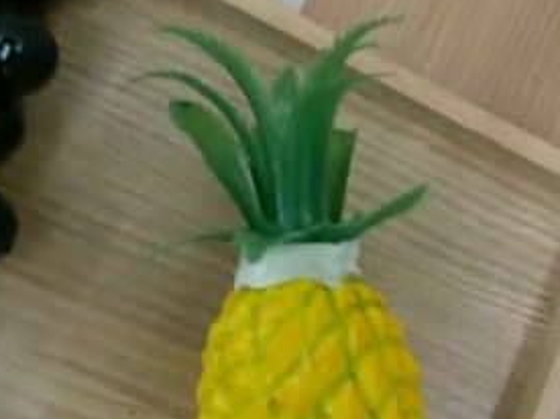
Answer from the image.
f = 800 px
what depth is the small yellow green-leaved pineapple located at <308, 405> at
[A] 0.273m
[B] 0.175m
[C] 0.112m
[D] 0.426m
Answer: [B]
what depth is the point at <510, 263> at
[A] 0.247m
[B] 0.110m
[C] 0.370m
[D] 0.164m
Answer: [A]
what depth is the point at <526, 371> at
[A] 0.063m
[B] 0.122m
[C] 0.239m
Answer: [C]
